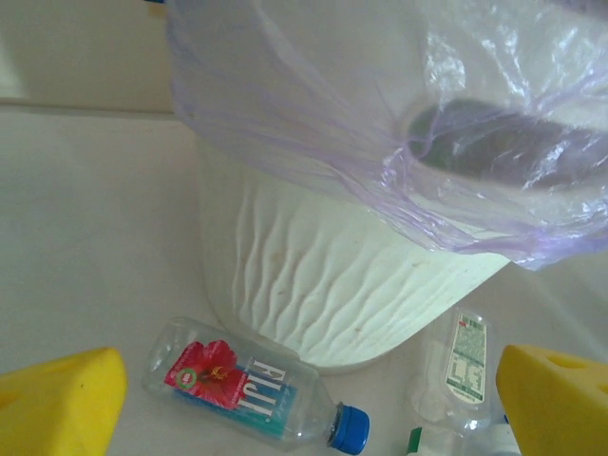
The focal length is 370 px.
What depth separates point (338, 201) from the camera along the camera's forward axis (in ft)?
0.494

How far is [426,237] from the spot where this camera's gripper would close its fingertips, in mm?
60

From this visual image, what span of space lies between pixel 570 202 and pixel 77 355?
0.146 metres

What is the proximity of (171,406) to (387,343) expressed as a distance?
0.549ft

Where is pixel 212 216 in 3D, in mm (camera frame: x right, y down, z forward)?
(-58, -7, 234)

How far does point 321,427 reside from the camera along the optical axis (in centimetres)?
25.6

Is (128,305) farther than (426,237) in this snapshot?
Yes

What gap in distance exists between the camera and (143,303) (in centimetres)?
32.4

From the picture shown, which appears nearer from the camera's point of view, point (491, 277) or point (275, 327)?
point (275, 327)

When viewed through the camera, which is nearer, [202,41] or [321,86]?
[321,86]

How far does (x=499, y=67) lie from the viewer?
0.092 metres

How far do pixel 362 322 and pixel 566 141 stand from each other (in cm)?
15.4

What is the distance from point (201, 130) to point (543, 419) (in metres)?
0.143

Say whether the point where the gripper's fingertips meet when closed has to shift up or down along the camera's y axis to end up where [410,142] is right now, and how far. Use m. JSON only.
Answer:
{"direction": "up", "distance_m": 0.060}

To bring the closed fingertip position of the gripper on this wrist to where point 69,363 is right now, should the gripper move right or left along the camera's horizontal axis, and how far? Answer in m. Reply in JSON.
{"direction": "left", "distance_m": 0.054}

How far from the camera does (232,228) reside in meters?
0.215

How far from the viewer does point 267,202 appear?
17.7 centimetres

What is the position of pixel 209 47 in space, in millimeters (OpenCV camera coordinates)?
(-32, -61, 126)

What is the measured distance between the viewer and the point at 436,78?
0.317 feet

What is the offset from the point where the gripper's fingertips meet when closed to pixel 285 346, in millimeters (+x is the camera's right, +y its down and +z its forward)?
(-16, 54, 186)

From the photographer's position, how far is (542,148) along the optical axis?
107 millimetres

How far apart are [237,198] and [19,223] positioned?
0.278m

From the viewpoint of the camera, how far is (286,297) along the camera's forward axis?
0.228 m

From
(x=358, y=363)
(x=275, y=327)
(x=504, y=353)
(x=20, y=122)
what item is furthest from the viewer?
(x=20, y=122)

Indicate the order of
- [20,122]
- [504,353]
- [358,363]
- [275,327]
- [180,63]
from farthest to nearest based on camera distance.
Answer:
[20,122]
[358,363]
[275,327]
[180,63]
[504,353]

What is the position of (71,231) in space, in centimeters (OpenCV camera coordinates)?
(-22.2, 0.4, 35.3)

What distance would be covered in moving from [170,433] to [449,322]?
237mm
